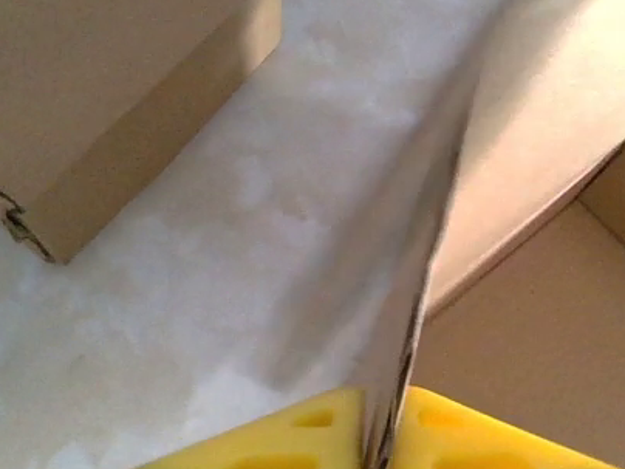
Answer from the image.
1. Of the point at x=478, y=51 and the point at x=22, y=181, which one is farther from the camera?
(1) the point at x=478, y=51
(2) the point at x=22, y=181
1
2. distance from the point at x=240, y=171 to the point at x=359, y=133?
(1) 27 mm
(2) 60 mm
2
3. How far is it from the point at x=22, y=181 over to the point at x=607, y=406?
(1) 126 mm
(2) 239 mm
2
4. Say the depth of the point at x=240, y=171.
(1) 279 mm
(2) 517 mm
1
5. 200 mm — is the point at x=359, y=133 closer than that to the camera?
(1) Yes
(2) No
2
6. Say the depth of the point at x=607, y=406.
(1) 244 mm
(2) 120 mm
1
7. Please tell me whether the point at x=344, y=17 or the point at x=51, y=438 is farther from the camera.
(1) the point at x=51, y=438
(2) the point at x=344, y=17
2
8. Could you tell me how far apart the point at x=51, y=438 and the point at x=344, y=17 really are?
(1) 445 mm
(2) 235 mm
2
